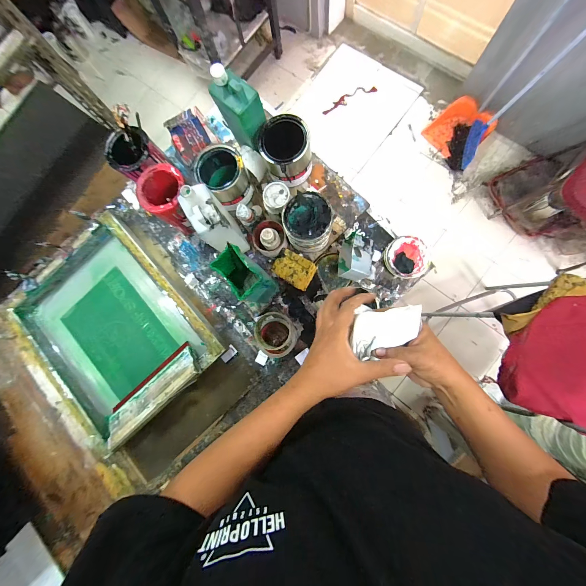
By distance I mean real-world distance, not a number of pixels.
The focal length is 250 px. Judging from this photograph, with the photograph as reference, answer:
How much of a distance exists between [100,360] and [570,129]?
1.998m

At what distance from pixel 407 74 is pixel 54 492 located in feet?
7.942

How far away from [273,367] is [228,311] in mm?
188

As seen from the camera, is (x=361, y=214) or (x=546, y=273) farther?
(x=546, y=273)

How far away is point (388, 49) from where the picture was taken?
1.552m

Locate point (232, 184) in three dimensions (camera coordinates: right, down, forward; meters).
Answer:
(-0.132, -0.238, 0.549)

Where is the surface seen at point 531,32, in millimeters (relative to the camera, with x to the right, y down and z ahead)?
(973, -1064, 1026)

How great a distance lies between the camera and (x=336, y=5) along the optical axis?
1566mm

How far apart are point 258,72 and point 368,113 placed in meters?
0.759

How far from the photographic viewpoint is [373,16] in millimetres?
1547

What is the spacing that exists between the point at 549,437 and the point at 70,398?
1.694m

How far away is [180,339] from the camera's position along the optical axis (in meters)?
0.670

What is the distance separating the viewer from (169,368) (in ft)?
2.066

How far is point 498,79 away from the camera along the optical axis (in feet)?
3.954

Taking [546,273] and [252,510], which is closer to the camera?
[252,510]

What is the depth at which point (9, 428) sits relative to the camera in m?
0.689

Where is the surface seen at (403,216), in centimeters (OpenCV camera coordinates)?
(68.1, -47.5, 155.0)

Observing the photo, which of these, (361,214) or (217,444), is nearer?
(217,444)

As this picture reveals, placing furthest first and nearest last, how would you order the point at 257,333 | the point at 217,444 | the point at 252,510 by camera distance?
the point at 257,333 > the point at 217,444 > the point at 252,510

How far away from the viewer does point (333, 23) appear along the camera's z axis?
1636 millimetres

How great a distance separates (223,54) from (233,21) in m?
0.152

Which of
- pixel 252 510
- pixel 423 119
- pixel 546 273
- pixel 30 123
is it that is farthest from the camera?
pixel 423 119

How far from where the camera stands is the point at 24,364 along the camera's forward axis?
0.721 m
